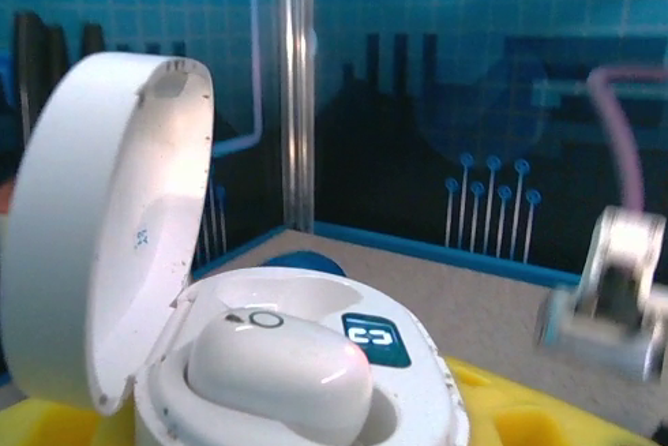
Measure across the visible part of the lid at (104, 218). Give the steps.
Actual size ~ 3.6 cm
Edge pixels: (72, 404), (134, 54)
Size in pixels = sqrt((134 - 72)**2 + (404 - 54)**2) = 355 px
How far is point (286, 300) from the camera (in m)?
0.088
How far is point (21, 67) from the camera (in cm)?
38.4
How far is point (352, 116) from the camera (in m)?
0.825
